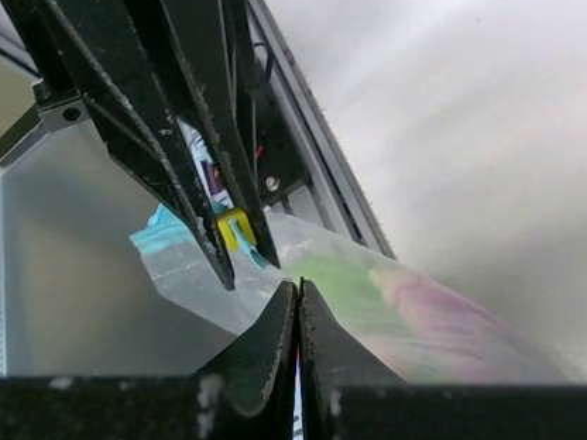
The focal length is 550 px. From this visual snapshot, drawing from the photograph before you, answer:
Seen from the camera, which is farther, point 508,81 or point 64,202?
point 64,202

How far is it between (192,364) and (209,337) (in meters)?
0.03

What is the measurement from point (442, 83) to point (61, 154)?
551 millimetres

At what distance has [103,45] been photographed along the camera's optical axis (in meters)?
0.15

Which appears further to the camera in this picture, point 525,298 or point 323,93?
point 323,93

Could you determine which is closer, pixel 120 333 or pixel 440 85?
pixel 440 85

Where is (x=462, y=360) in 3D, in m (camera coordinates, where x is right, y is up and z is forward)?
(0.113, -0.094, 0.366)

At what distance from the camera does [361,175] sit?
50.2cm

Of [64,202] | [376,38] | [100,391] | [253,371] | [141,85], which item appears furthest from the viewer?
[64,202]

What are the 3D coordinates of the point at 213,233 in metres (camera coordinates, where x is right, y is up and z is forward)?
(-0.027, -0.005, 0.186)

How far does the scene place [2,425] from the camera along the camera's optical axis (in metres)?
0.03

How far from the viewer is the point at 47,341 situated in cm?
64.8

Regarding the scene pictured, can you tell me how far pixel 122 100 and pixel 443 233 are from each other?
1.079ft

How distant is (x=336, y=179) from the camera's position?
514 millimetres

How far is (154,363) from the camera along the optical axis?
54.8 cm

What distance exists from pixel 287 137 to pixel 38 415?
52.9 cm

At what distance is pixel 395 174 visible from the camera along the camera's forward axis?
1.587ft

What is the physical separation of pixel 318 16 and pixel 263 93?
0.359ft

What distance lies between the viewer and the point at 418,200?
1.516 ft

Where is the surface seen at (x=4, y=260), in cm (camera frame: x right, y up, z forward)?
(-40.0, -5.6, 76.3)

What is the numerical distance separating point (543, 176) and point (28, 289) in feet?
2.03

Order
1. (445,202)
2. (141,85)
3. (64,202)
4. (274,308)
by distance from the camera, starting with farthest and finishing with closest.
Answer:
(64,202)
(445,202)
(141,85)
(274,308)

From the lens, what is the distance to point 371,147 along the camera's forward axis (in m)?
0.51
